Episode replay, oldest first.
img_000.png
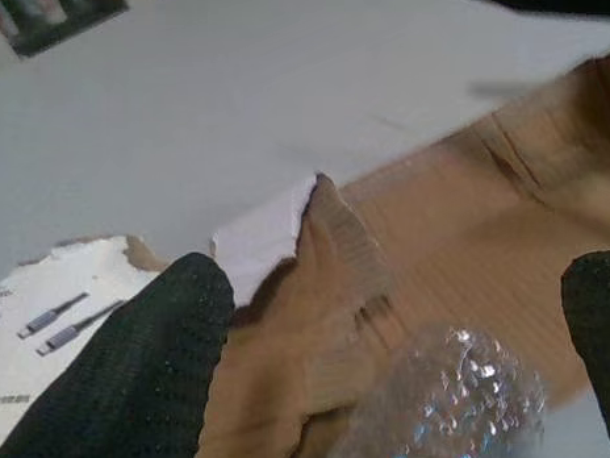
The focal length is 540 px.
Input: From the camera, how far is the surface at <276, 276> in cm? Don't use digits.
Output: twenty-two centimetres
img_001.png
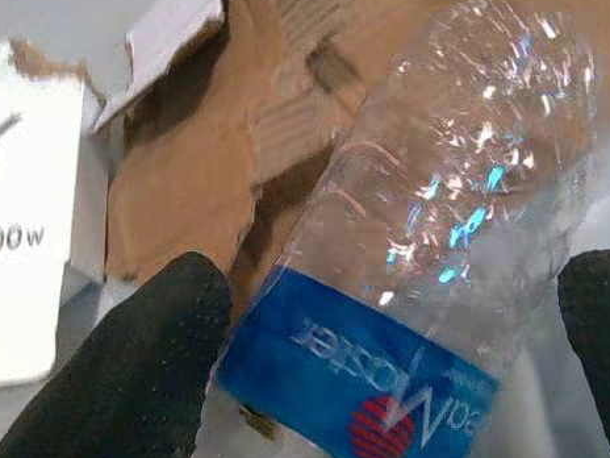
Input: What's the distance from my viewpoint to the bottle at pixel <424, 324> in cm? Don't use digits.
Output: nine centimetres
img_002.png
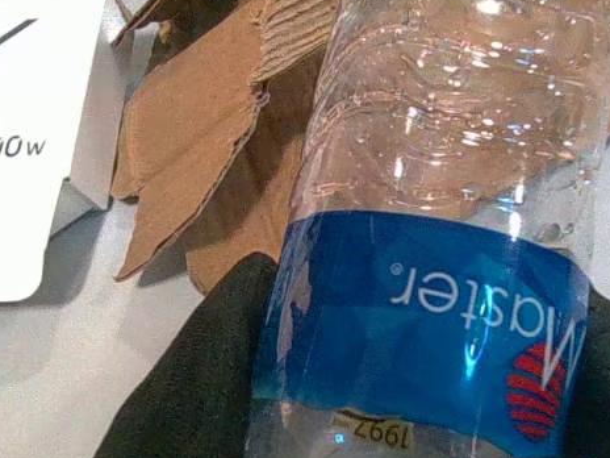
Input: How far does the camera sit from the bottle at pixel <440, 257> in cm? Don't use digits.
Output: seven centimetres
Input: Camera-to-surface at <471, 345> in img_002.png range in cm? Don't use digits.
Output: six centimetres
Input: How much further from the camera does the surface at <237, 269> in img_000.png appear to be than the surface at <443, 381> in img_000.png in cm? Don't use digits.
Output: eight centimetres
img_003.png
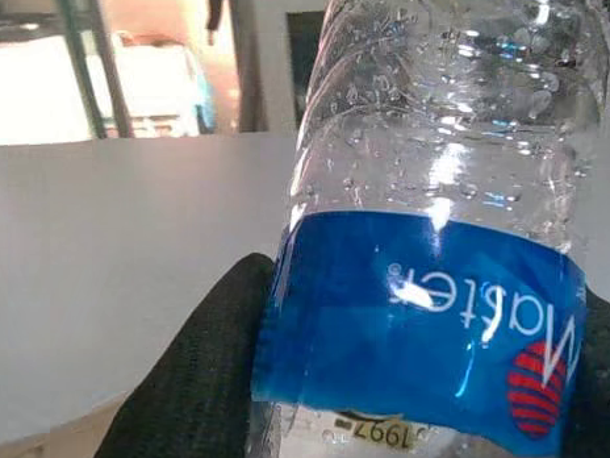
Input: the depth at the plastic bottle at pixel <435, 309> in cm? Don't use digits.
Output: six centimetres
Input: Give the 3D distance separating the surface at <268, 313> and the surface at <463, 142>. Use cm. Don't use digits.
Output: four centimetres
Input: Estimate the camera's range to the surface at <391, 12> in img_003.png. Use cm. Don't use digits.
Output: nine centimetres
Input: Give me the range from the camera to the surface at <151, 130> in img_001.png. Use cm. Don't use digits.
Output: eighteen centimetres
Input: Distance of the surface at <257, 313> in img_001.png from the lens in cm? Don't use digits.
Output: nine centimetres
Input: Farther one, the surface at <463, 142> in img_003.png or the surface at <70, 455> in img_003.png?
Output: the surface at <70, 455> in img_003.png
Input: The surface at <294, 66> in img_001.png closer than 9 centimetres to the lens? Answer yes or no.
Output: no
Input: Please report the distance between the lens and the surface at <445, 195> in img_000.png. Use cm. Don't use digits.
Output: twenty-five centimetres
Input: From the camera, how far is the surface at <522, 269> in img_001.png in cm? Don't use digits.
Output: ten centimetres
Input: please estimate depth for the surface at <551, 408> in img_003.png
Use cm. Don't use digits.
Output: six centimetres
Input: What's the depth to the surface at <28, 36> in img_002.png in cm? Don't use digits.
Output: eighteen centimetres
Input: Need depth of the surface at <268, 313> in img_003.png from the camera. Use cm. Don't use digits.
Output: eight centimetres
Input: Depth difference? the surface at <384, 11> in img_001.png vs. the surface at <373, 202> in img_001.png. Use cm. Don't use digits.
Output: nine centimetres
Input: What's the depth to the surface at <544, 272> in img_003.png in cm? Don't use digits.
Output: seven centimetres
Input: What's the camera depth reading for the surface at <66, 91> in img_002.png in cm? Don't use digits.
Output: sixteen centimetres
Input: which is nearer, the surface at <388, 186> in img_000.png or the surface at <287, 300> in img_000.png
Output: the surface at <287, 300> in img_000.png
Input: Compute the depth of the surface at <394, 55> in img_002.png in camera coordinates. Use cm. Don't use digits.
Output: nine centimetres
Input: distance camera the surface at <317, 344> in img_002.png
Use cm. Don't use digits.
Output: seven centimetres
